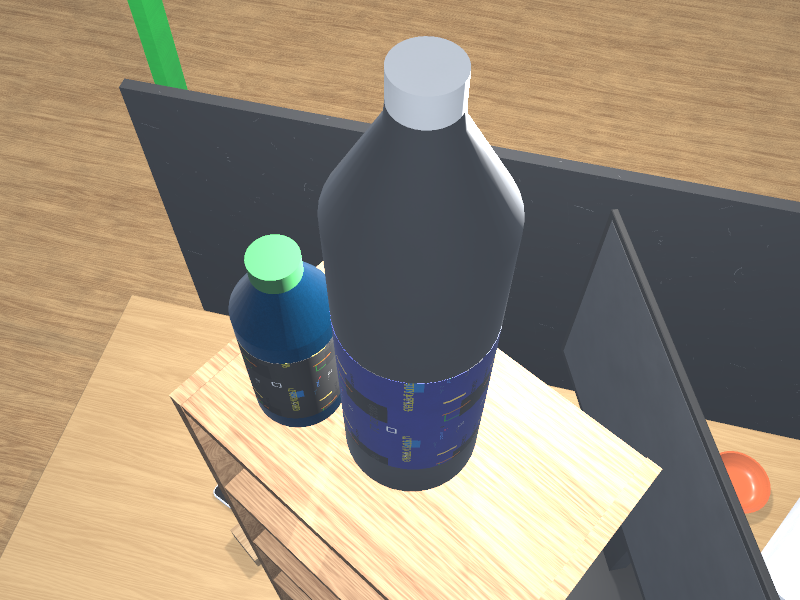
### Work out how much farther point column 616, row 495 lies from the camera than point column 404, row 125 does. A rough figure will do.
Approx. 23 cm.

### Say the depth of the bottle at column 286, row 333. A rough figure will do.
Approx. 44 cm.

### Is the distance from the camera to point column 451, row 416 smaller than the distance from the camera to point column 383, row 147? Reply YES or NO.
NO.

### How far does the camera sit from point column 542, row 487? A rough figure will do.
Approx. 52 cm.

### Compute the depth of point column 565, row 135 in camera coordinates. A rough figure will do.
Approx. 260 cm.

